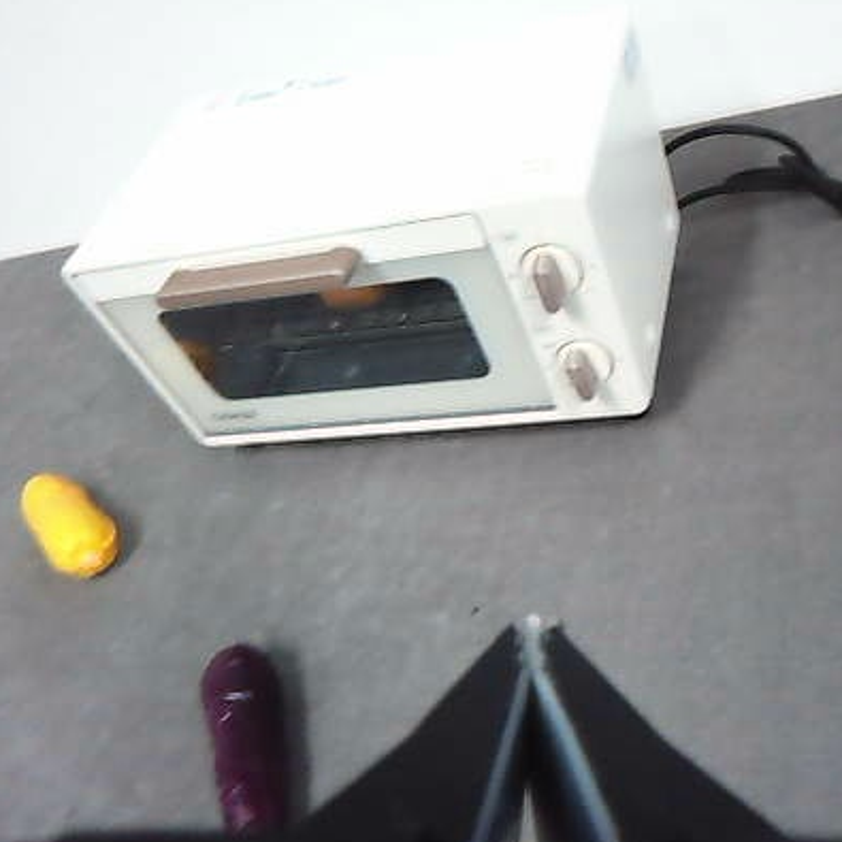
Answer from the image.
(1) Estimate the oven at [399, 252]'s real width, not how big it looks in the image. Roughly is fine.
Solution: 0.25 m
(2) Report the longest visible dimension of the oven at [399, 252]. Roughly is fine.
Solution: 0.40 m
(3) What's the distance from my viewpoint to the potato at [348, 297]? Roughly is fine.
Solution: 0.60 m
